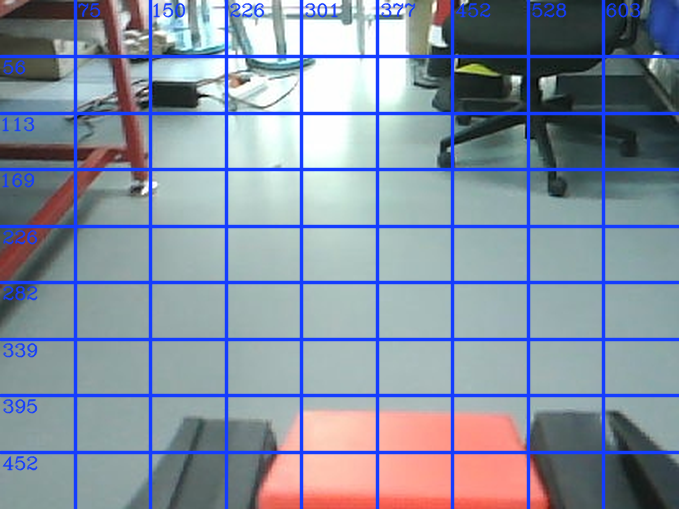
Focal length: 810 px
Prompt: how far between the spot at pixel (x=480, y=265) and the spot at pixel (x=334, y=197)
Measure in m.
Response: 0.56 m

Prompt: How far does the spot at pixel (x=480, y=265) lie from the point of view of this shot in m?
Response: 2.04 m

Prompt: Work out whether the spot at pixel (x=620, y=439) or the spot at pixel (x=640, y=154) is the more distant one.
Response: the spot at pixel (x=640, y=154)

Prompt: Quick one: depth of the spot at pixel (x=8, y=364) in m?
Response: 1.83 m

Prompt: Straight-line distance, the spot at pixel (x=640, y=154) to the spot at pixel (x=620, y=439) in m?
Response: 2.61 m

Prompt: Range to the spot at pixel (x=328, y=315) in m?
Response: 1.90 m

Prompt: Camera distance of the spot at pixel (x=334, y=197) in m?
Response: 2.41 m

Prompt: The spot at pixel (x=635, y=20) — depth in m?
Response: 2.34 m

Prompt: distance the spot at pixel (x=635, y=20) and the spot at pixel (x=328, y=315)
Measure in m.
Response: 1.29 m

